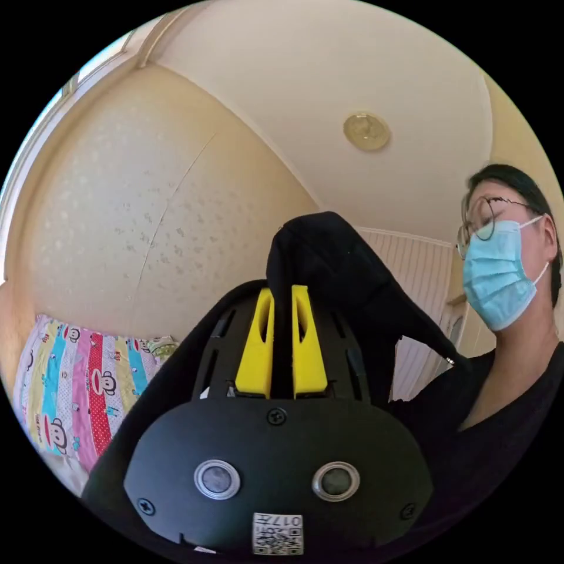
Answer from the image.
the spot at (338, 419) distance from lens: 5 centimetres
the spot at (234, 411) depth (from camera): 5 centimetres
the spot at (346, 431) camera range: 4 centimetres
the spot at (318, 417) distance from the spot at (234, 411): 3 centimetres
